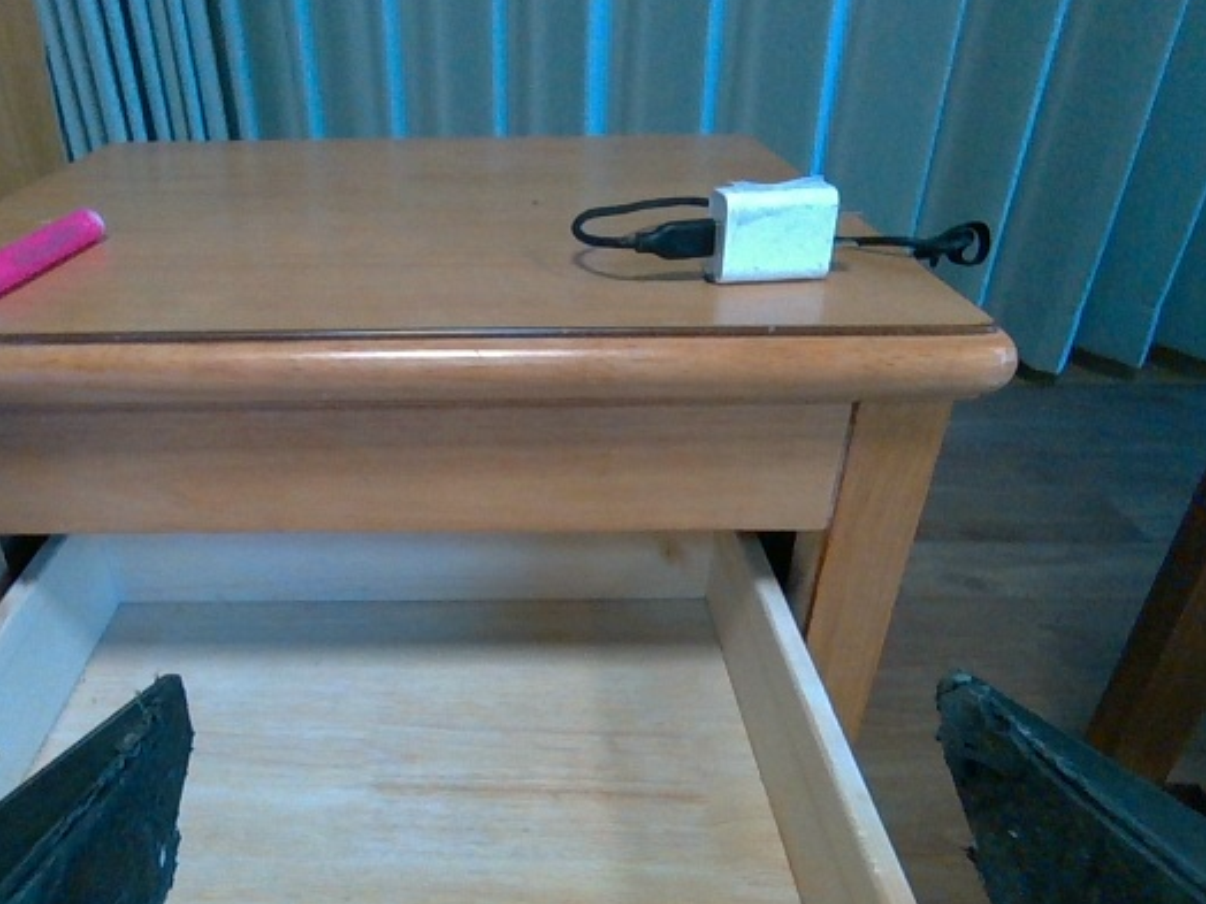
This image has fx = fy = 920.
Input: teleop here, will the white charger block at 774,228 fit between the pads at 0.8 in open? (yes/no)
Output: no
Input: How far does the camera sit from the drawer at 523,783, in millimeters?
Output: 408 mm
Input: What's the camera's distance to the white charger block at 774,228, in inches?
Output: 14.1 in
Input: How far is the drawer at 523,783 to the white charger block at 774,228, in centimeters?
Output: 25.7 cm
